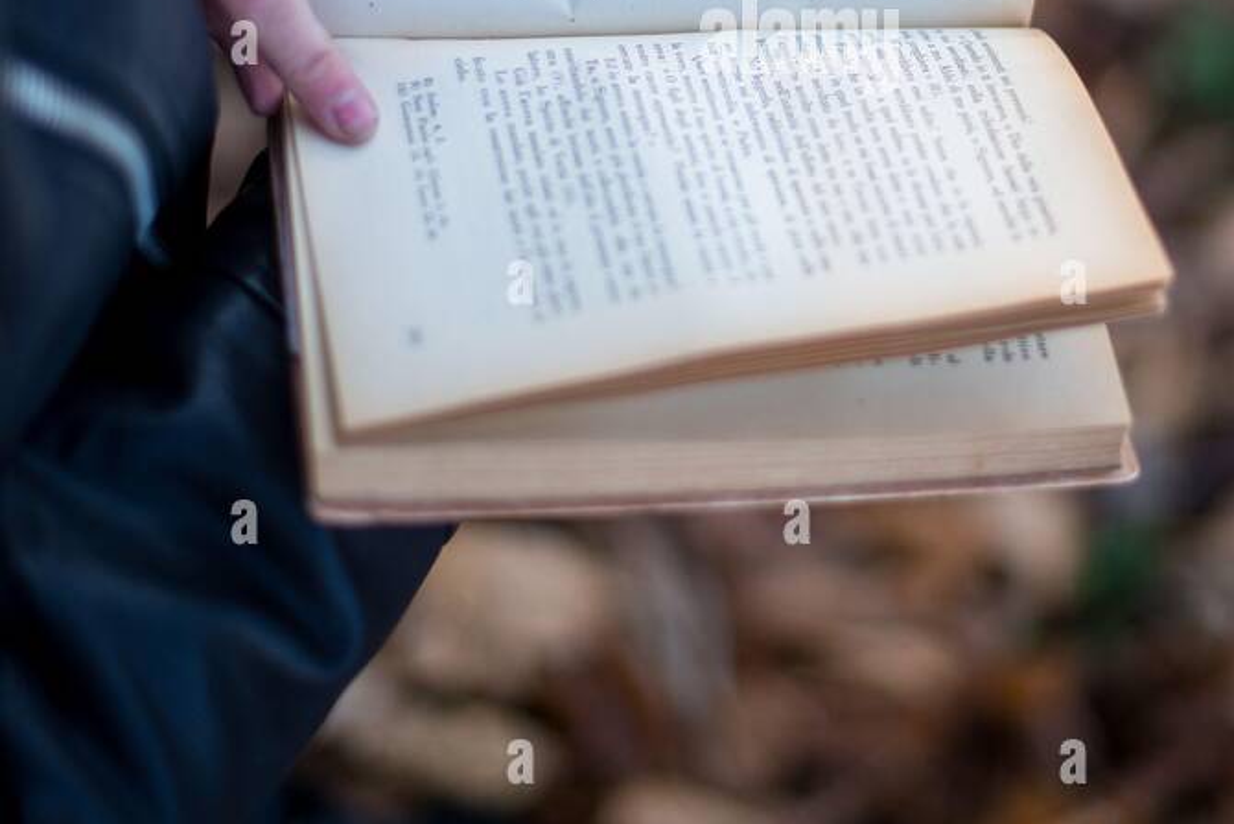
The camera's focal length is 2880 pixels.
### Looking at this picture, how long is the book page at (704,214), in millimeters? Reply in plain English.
Based on the photo, the length of the book page at (704,214) is estimated at 172 millimeters.

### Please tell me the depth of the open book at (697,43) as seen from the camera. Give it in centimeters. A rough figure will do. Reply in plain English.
The camera sees the open book at (697,43) at a depth of 66 centimeters.

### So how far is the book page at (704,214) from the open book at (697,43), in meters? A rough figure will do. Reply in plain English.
The distance separating the book page at (704,214) and the open book at (697,43) is roughly 0.06 meters.

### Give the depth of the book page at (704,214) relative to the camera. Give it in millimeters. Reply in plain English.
The camera sees the book page at (704,214) at a depth of 603 millimeters.

